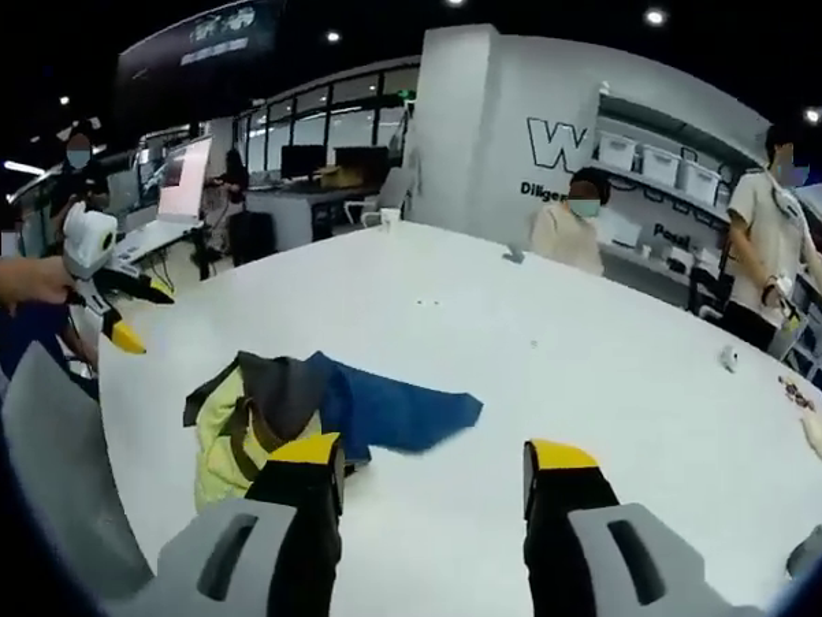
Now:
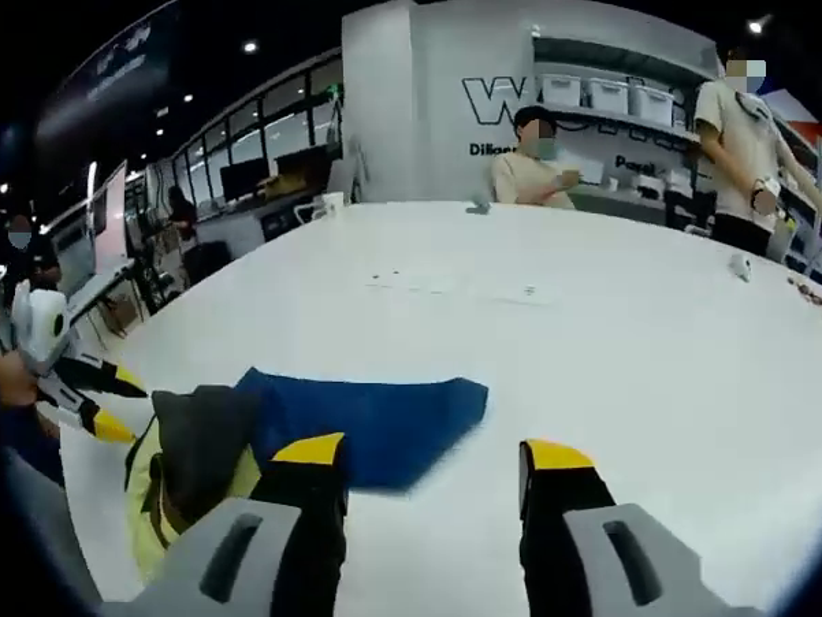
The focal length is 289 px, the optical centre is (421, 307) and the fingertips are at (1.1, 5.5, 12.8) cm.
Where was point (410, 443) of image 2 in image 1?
[425, 425]
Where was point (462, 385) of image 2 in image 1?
[467, 398]
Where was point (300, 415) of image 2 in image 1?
[357, 394]
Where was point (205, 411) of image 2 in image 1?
[291, 377]
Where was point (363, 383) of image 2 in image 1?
[399, 379]
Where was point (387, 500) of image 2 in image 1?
[403, 459]
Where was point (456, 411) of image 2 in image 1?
[458, 414]
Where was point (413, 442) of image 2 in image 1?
[427, 425]
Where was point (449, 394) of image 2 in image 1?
[456, 402]
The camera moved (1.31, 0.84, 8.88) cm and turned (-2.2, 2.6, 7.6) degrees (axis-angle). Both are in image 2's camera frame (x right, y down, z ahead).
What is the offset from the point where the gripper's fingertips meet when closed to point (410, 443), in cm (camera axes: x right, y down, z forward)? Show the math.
In image 1: (425, 425)
Lens distortion: small
Corrected for the turn = (425, 425) rotated by (2.2, -2.6, -7.6) degrees = (427, 412)
Parallax in y = 412 − 443 = -31 px
Pixels from centre = 412 − 307 = 105 px
Depth = (focal length × move down − pixels from centre × move ahead) ÷ parallax = (289 × 0.84 − 105 × 8.88) ÷ (-31) = (242.76 − 932.4) ÷ (-31) = -689.64 ÷ (-31) = 22.2 cm
Right of the camera ≈ -1.0 cm
Down from the camera ≈ 11.3 cm
From the fingertips = (right, down, depth) − fingertips = (-1.0, 11.3, 22.2) − (1.1, 5.5, 12.8) = (-2.1, 5.8, 9.4) cm
Between the fingers? no
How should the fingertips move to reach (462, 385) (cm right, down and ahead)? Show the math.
In image 1: (467, 398)
Lens distortion: too large to triangulate
Depth ≈ 26.6 cm
Right of the camera ≈ 3.9 cm
Down from the camera ≈ 7.4 cm
From the fingertips = (right, down, depth) − fingertips = (3.9, 7.4, 26.6) − (1.1, 5.5, 12.8) = (2.8, 1.9, 13.8) cm
Between the fingers? no
